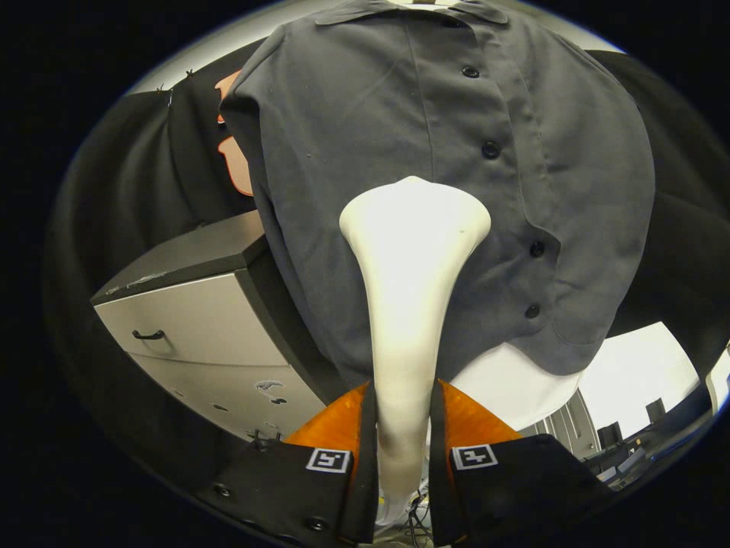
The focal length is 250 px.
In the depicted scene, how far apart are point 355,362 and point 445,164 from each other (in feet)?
0.73

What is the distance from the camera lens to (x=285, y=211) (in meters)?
0.19

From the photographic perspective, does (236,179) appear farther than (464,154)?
Yes

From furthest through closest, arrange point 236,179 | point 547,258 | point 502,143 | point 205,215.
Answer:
point 205,215, point 236,179, point 547,258, point 502,143

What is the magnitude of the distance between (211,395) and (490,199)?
24.65 inches

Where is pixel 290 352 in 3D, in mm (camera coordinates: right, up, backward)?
(-91, -103, -272)

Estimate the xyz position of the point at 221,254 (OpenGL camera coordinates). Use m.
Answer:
(-0.145, 0.023, -0.219)

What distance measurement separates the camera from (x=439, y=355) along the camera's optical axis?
236 millimetres

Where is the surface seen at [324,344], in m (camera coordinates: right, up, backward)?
(-0.045, -0.084, -0.252)

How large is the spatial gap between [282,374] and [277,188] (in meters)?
0.27

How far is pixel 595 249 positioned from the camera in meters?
0.17

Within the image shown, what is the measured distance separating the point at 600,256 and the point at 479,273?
0.495 feet

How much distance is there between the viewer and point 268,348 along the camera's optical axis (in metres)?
0.27

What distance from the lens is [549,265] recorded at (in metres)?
0.19

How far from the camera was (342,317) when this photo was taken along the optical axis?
21.4 centimetres

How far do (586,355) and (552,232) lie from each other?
21.6 centimetres

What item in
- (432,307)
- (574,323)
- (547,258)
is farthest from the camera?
(574,323)

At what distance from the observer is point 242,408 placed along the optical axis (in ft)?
1.36

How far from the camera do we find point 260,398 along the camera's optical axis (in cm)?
36.9

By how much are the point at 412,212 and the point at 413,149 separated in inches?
3.05

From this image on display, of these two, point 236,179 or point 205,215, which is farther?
point 205,215

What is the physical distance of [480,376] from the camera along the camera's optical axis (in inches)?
9.84

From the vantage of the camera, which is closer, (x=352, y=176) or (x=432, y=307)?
(x=432, y=307)
